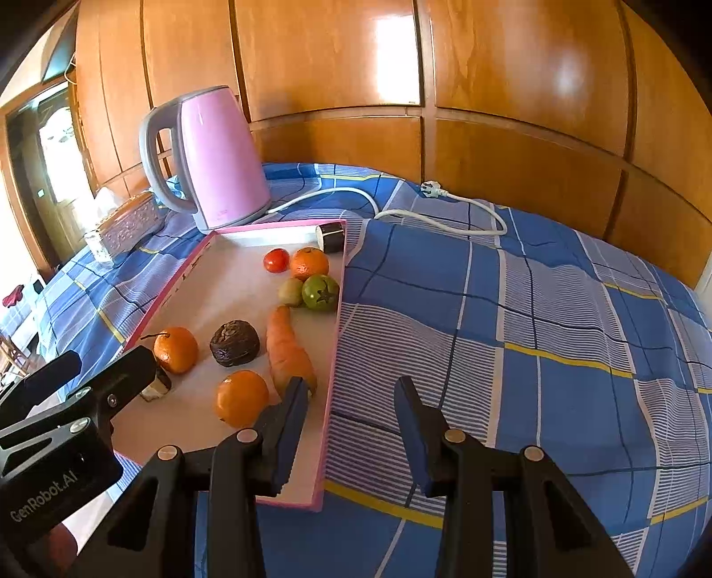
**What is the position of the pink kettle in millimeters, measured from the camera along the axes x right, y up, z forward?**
(-192, 210, 329)

